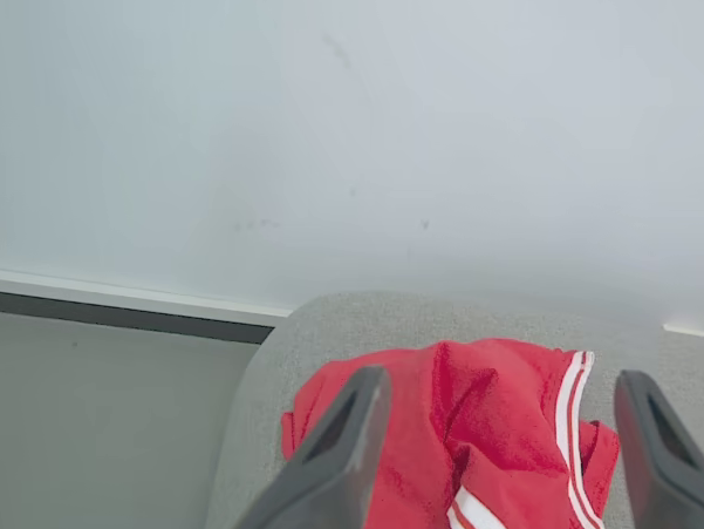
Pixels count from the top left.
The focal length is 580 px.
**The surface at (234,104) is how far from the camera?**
roughly 0.639 metres

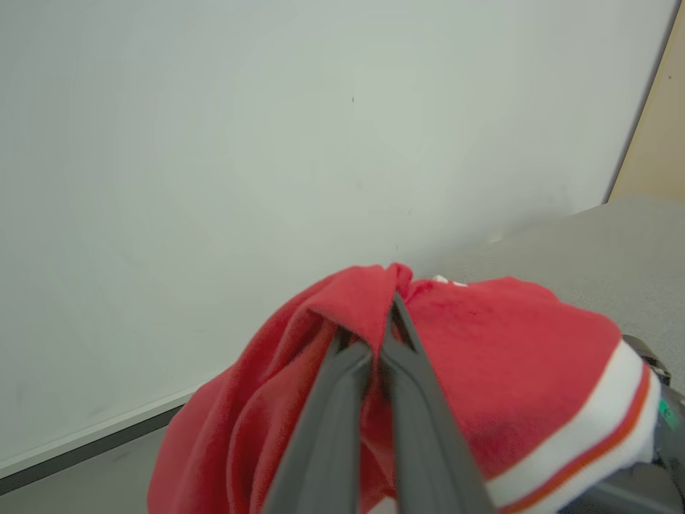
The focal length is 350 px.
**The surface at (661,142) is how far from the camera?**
roughly 1.010 metres

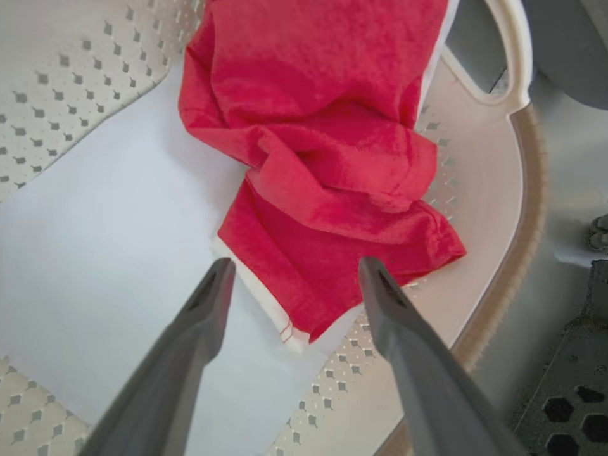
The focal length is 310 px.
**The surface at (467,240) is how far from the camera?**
roughly 0.187 metres

